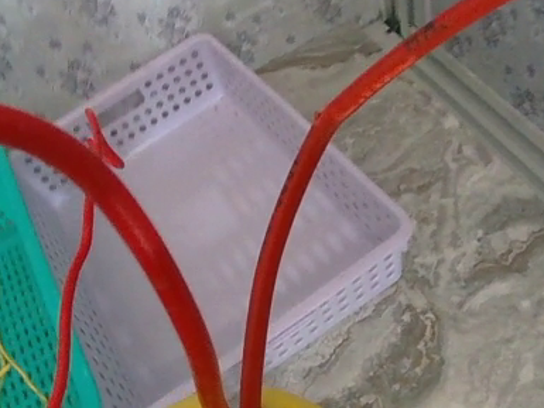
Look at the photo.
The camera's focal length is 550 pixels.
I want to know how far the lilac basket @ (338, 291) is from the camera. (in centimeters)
37.8 cm.
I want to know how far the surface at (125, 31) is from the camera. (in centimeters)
55.7 cm.
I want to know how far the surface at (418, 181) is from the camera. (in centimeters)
51.2 cm.
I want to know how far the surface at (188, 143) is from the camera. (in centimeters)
60.8 cm.
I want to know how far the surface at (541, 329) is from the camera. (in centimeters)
41.2 cm.
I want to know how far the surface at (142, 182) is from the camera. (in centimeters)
58.9 cm.
